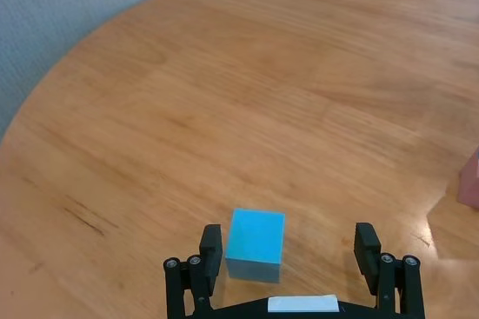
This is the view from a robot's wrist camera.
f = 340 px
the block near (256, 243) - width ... 3.1 centimetres.
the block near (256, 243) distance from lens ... 18.3 centimetres.
